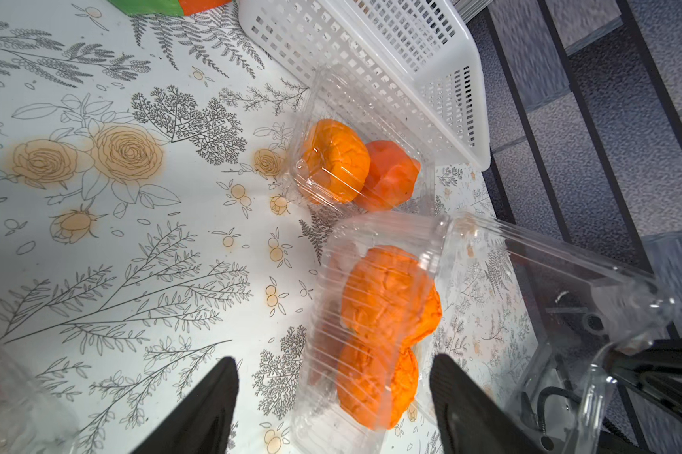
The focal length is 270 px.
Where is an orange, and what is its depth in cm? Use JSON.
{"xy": [336, 156], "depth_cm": 23.0}
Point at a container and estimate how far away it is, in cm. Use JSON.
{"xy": [389, 28], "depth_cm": 42.7}
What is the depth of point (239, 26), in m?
0.276
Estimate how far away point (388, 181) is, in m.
0.261
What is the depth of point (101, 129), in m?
0.179
